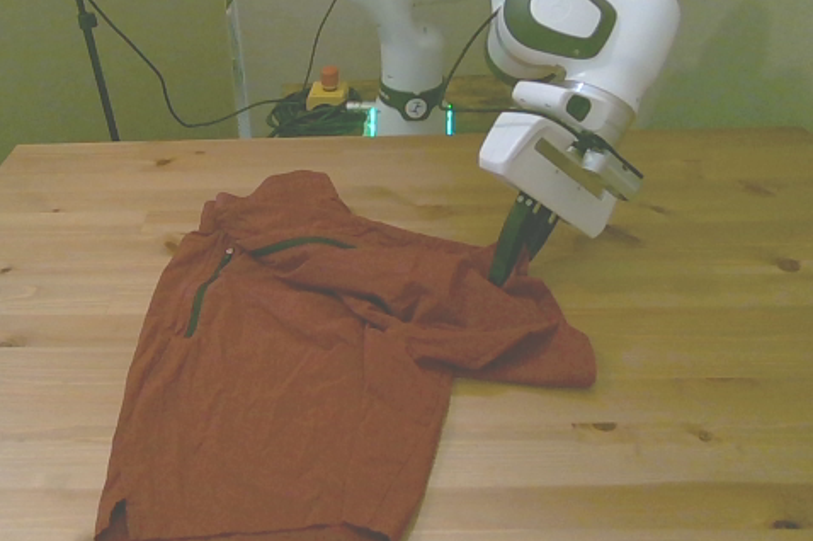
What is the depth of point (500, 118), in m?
0.65
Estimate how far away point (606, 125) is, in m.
0.65
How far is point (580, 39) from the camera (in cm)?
64.6
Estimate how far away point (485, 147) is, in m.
0.65
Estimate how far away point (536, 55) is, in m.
0.68
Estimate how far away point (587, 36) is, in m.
0.65
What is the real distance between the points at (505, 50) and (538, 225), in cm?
19.2
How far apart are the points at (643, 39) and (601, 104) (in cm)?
7.8
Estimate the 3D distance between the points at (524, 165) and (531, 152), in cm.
1.5
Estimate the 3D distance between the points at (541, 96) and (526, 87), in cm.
2.4
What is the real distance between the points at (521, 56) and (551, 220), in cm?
17.6
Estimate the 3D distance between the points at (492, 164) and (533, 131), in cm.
4.8
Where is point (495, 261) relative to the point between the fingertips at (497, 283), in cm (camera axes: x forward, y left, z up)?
-0.6, 0.3, 2.4
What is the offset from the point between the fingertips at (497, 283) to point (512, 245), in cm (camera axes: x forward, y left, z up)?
-1.9, -1.1, 4.1
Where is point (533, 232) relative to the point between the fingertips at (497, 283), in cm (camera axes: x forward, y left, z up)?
-0.3, -3.7, 5.4
